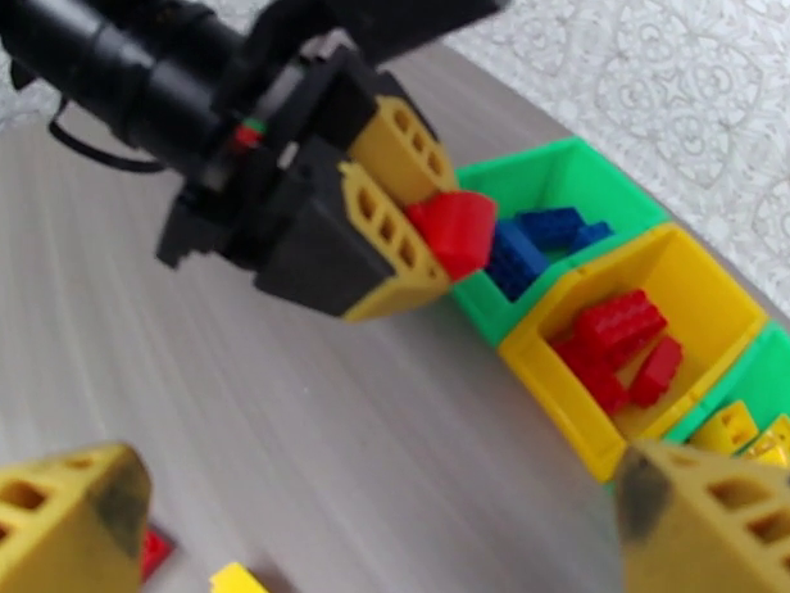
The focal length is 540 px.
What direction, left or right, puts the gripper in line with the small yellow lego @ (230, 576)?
left
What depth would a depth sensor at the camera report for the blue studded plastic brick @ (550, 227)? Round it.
roughly 45 cm
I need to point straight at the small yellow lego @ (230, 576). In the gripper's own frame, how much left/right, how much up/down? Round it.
left 8 cm; down 18 cm
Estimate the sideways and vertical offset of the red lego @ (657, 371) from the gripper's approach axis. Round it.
right 19 cm; down 17 cm
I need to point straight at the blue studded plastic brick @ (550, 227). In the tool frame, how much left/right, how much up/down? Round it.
right 14 cm; down 13 cm
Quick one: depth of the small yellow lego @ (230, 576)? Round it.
roughly 22 cm
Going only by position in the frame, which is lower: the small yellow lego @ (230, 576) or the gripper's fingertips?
the small yellow lego @ (230, 576)
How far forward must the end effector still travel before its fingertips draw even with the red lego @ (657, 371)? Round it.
roughly 19 cm
